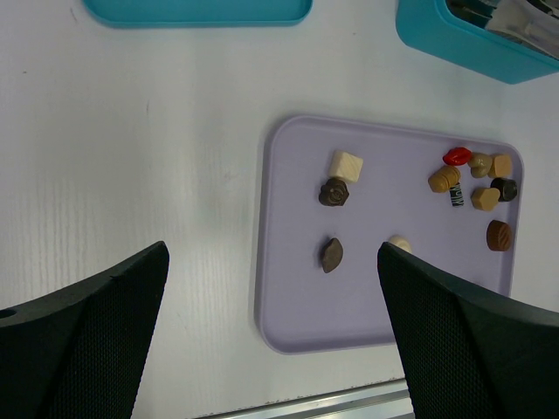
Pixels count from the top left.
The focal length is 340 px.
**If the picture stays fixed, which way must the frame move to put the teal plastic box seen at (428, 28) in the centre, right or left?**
right

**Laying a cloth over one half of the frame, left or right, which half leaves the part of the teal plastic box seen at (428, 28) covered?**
right

